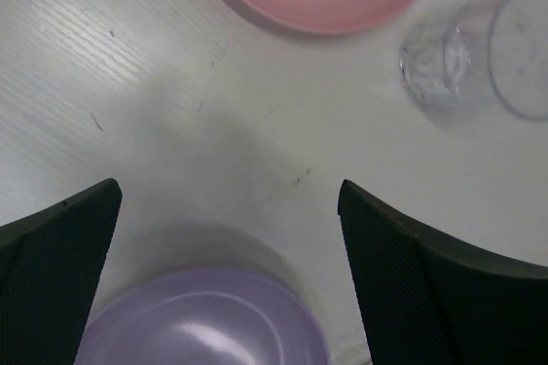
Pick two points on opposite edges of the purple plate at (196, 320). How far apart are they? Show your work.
Actual span ≈ 15.2 cm
Edges: (93, 321), (315, 321)
Apparent span = 315 − 93 = 222 px
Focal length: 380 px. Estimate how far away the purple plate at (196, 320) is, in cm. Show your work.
Distance = focal length × actual span / apparent span = 380 × 15.2 / 222 = 26.0 cm
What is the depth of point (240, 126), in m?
0.268
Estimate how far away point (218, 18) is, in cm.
25.5
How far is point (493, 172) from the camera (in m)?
0.324
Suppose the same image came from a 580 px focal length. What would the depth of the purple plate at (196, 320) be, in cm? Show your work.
Distance = focal length × actual span / apparent span = 580 × 15.2 / 222 = 39.7 cm
